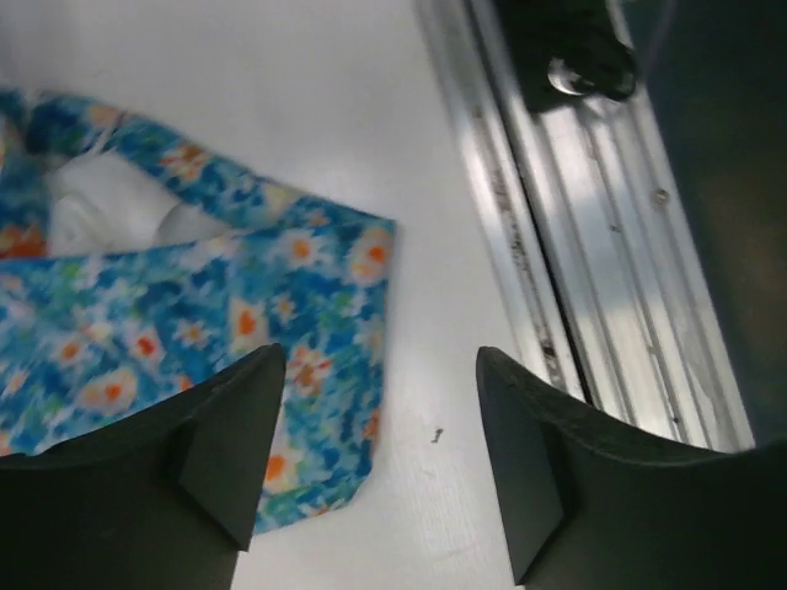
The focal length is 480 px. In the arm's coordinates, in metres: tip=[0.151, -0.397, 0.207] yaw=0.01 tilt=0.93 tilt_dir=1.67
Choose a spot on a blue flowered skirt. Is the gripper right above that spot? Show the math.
Blue flowered skirt: pixel (107, 334)
Where the gripper would land: (422, 333)
Error right in the picture ≈ -0.192 m
Error up in the picture ≈ 0.002 m
Picture right, in the arm's axes = (cos(yaw), sin(yaw)) = (cos(0.01), sin(0.01)) = (1.000, 0.010)
Picture up, in the arm's axes = (-sin(yaw), cos(yaw)) = (-0.010, 1.000)
Move = error right · picture right + error up · picture up = -0.192 · (1.000, 0.010) + 0.002 · (-0.010, 1.000) = (-0.192, 0.000) m
Goal = tip + move = (0.151, -0.397) + (-0.192, 0.000) = (-0.041, -0.397) m
Distance to move = √((-0.192)² + 0.000²) = 0.192 m
Lined up (within 0.02 m)? 0.192 ≥ 0.02, so no
